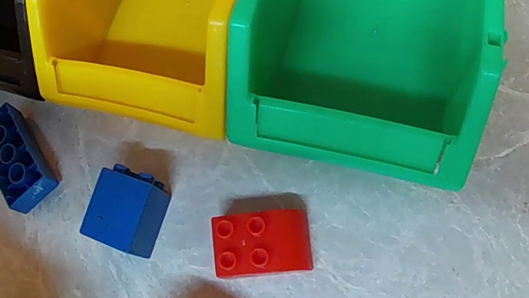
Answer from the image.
Query: Which should you avoid if you want the larger object, the red lego at (x=267, y=241) or the green container at (x=366, y=28)?
(a) the red lego
(b) the green container
Result: (a) the red lego
Query: If you rescaled a life-size picture of the green container at (x=366, y=28) to the real size of the red lego at (x=267, y=241), would it get bigger?
(a) no
(b) yes
Result: (a) no
Query: If you push the green container at (x=366, y=28) toward the centre of the photo, on which side of it are you, right or left?
(a) left
(b) right
Result: (b) right
